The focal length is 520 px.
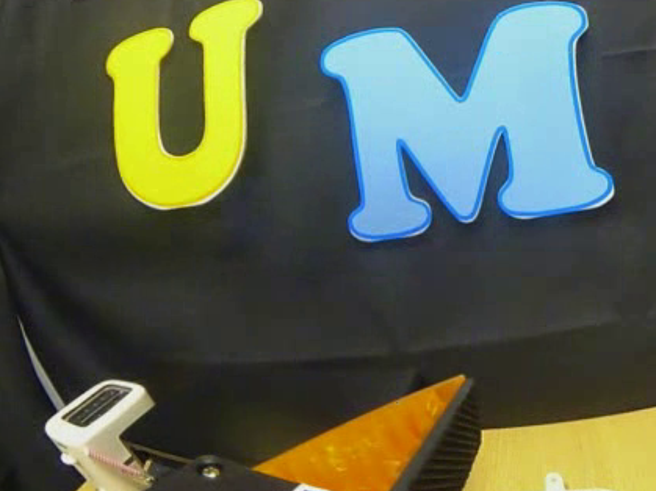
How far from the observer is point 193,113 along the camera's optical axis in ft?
2.298

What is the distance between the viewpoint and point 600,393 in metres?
0.584

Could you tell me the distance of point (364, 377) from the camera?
2.280ft

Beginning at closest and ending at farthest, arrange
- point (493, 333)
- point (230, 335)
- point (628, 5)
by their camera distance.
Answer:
point (628, 5), point (493, 333), point (230, 335)

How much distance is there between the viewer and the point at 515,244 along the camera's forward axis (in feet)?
1.881

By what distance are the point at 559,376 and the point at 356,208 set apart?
36.1 cm

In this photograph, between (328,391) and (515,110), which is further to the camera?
(328,391)

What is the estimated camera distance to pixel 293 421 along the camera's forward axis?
2.539 feet

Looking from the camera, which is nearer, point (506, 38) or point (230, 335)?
point (506, 38)

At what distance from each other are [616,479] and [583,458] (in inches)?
2.48

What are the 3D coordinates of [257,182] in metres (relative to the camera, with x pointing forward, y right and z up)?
(0.684, -0.100, 0.090)

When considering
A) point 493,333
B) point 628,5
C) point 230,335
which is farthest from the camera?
point 230,335

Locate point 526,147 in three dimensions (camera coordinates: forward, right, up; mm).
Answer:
(539, 229, 130)

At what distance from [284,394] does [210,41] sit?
0.578 meters

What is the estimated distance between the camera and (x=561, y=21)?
0.488 m

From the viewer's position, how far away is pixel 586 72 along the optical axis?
49.1 cm

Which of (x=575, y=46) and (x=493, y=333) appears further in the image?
(x=493, y=333)

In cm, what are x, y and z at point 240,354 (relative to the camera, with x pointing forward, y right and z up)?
(76.9, -15.3, -18.6)

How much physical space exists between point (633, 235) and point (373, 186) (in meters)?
0.329

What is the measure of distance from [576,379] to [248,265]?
0.481 meters

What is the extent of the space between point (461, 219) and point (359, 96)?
0.215 m

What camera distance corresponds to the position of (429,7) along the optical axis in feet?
1.797

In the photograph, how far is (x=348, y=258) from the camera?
66.0 centimetres
